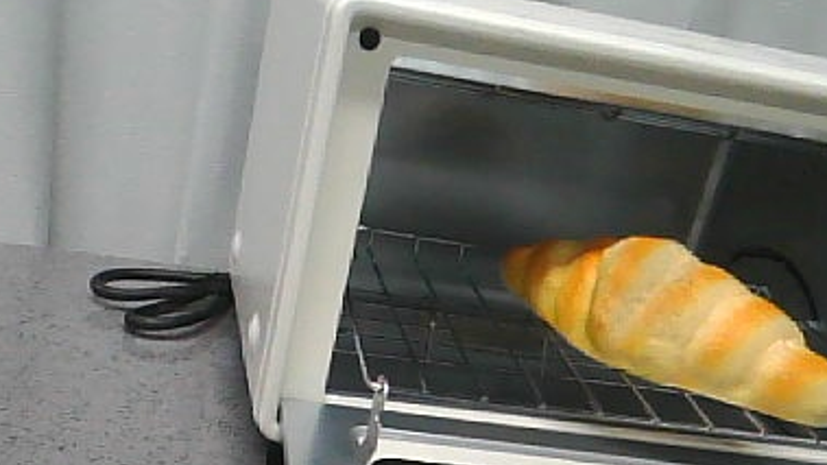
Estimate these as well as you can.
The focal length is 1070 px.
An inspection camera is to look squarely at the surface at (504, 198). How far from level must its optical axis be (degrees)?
5
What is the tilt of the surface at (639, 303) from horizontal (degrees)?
55
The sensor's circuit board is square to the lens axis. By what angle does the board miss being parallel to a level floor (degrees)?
75
